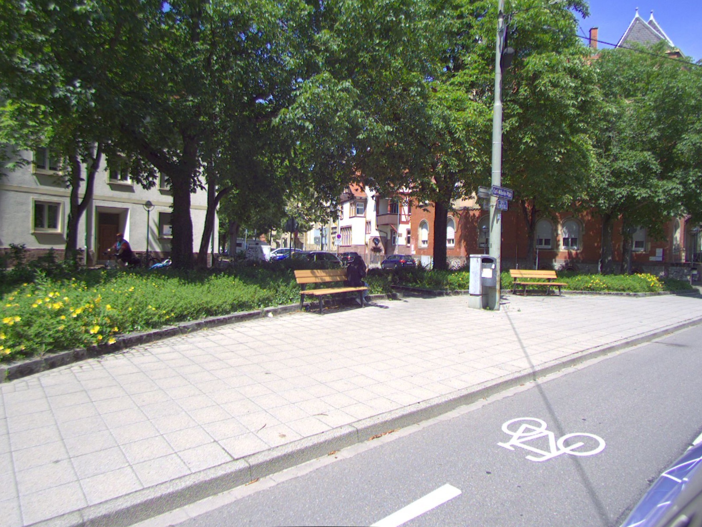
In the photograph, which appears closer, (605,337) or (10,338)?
(10,338)

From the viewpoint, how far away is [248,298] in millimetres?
8190

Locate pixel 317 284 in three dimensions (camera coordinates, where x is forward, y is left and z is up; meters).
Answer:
(10.18, 0.79, -0.48)

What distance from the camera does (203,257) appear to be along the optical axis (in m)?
25.3

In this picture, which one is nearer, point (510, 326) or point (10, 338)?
point (10, 338)

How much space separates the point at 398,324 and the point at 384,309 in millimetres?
1690

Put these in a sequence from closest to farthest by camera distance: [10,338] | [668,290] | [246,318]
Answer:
[10,338], [246,318], [668,290]

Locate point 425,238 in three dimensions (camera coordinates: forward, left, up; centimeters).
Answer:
(4314, -729, 235)

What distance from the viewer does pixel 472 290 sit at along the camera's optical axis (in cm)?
1131

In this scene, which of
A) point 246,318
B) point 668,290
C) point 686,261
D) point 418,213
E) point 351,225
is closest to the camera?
point 246,318

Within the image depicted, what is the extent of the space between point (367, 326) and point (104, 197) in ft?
74.8

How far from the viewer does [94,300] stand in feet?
17.5

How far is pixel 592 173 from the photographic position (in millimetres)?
18776

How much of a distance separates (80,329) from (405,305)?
7.04 m

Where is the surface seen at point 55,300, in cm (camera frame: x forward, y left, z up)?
(501, 352, -42)

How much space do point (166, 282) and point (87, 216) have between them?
65.5 feet

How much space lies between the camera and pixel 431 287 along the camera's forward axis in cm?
1425

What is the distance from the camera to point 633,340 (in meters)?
8.25

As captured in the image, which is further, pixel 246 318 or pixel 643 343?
pixel 643 343

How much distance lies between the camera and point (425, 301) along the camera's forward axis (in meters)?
11.6

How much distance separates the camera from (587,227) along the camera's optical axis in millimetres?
36101

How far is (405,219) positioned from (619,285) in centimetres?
3911

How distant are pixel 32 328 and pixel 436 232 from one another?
17649 mm
